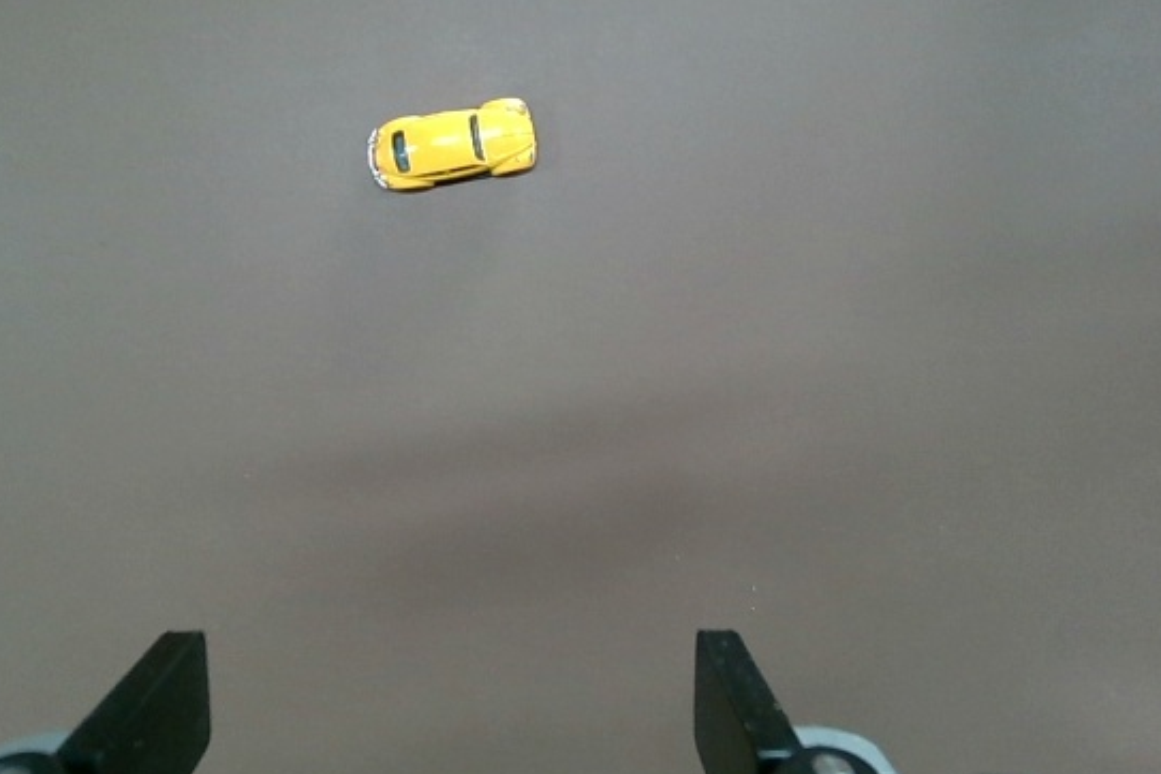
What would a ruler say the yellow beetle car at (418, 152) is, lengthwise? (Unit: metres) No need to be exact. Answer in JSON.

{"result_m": 0.11}

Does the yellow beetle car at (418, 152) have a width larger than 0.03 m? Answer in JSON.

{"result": true}

